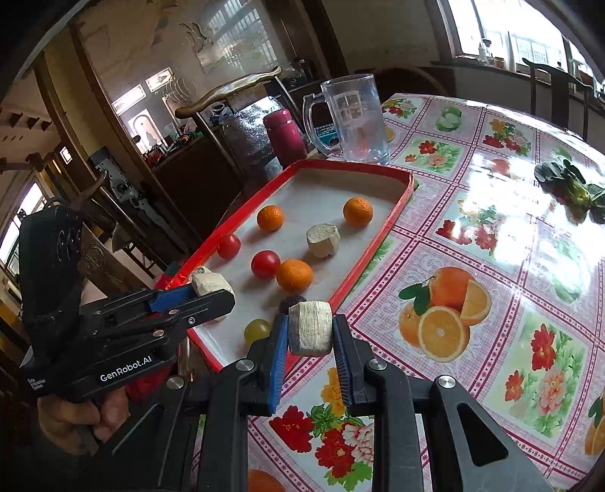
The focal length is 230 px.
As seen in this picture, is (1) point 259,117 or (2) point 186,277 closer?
(2) point 186,277

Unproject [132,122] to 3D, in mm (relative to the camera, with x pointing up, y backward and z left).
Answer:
(2682, -2933, 3440)

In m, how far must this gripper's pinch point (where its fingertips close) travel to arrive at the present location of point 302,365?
0.076

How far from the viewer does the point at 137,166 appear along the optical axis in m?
0.828

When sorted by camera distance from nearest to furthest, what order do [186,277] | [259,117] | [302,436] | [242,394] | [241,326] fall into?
[242,394], [302,436], [241,326], [186,277], [259,117]

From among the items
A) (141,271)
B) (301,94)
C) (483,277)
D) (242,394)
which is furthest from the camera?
(141,271)

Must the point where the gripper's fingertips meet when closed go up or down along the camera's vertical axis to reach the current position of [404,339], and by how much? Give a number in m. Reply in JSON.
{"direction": "down", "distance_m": 0.028}

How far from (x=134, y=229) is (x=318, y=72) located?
57.54 inches

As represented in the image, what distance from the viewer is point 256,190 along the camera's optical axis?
0.496 metres

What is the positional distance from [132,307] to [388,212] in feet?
0.928

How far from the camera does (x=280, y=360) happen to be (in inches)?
3.55

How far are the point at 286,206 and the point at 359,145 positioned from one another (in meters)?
0.147

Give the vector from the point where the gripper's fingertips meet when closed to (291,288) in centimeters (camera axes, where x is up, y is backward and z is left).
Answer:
(1.0, -8.9, 1.7)

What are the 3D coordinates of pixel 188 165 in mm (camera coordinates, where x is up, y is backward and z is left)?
(465, -970, 595)

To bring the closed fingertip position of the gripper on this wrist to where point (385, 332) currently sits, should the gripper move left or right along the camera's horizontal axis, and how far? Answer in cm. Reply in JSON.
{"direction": "right", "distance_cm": 6.2}

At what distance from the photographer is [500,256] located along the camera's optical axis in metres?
0.178

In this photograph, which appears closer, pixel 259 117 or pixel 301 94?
pixel 259 117

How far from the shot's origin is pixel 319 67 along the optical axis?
117.4 centimetres

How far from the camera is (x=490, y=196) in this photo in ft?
0.744

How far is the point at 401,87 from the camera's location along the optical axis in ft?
4.048

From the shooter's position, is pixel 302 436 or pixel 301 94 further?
pixel 301 94

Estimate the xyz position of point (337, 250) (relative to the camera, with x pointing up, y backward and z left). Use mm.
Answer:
(10, -244, -30)

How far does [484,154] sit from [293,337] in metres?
0.397

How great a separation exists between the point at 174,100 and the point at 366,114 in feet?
14.599

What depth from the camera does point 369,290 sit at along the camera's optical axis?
211 millimetres

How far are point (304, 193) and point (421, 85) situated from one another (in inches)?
61.15

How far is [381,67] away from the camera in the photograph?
1222 mm
